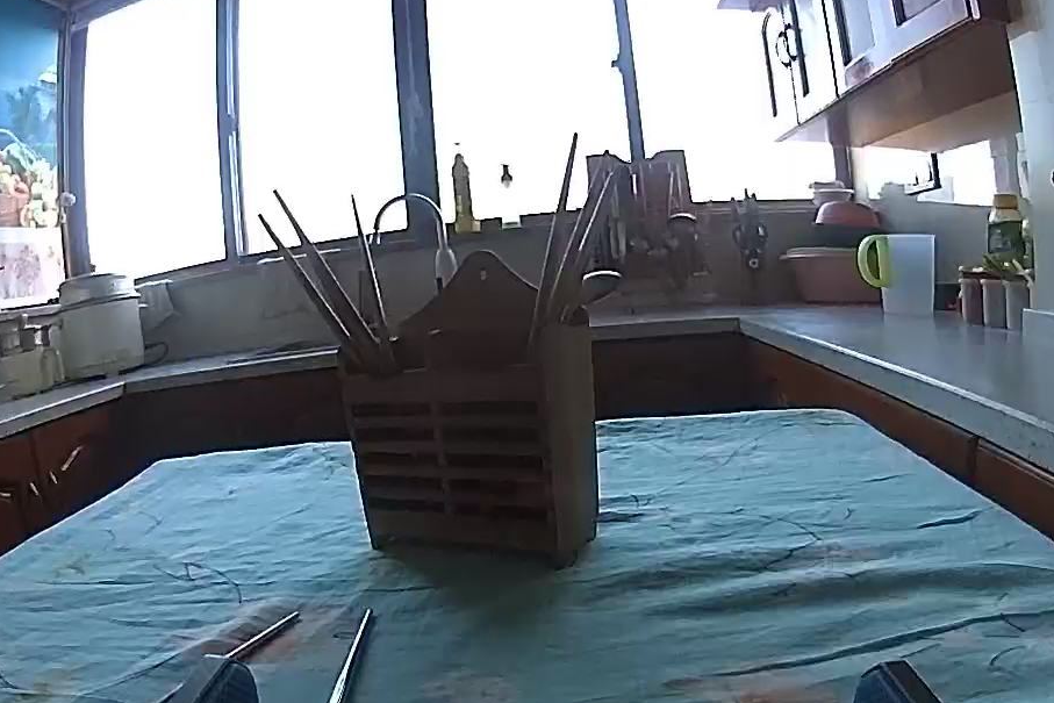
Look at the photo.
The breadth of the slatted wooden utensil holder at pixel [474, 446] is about 6.2 inches.
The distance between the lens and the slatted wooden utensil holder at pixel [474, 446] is 16.3 inches.
